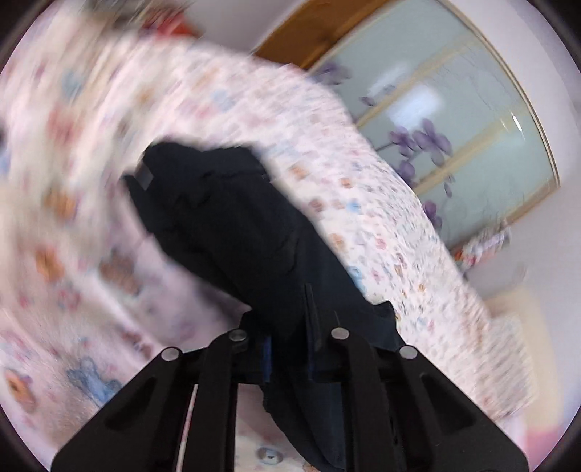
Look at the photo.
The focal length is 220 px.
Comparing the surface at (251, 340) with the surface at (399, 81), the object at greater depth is the surface at (399, 81).
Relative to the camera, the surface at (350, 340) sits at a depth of 72 millimeters.
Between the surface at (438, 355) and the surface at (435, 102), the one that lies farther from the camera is the surface at (435, 102).
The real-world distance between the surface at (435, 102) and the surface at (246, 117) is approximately 2055 millimeters.
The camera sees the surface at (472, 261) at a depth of 1622 millimeters.
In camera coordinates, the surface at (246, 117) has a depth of 337 millimeters.
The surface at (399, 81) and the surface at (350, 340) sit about 2264 millimeters from each other.
